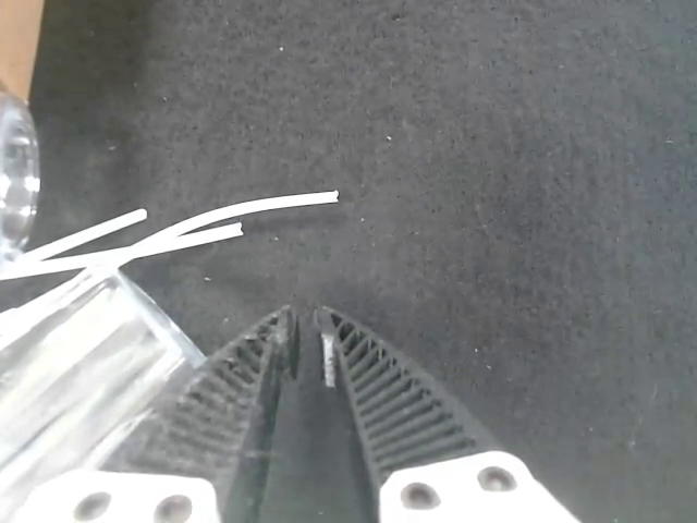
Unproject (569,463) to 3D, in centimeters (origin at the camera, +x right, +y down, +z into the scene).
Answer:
(7.9, 7.1, 17.0)

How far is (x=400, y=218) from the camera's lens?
0.172m

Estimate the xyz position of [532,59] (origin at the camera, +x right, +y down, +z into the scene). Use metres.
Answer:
(0.074, -0.076, 0.191)

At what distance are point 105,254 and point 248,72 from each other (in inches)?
3.00

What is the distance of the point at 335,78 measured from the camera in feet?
0.572

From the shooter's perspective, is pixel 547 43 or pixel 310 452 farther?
pixel 547 43

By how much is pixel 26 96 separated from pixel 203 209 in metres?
0.067

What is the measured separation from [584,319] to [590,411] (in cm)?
3.2

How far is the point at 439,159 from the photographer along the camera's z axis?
0.178m

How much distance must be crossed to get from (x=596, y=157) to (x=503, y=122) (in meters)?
0.039

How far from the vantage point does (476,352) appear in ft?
0.557

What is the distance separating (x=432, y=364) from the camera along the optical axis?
16.6 centimetres

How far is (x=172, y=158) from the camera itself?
0.524ft

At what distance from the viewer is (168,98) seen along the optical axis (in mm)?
162

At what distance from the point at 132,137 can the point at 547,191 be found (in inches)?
5.75

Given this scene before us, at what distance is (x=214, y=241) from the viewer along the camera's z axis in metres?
0.158

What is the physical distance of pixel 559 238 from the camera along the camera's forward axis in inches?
7.18

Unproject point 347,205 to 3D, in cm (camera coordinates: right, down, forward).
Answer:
(0.3, -1.8, 16.9)

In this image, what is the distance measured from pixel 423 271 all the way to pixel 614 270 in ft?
0.247

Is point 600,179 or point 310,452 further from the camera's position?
point 600,179
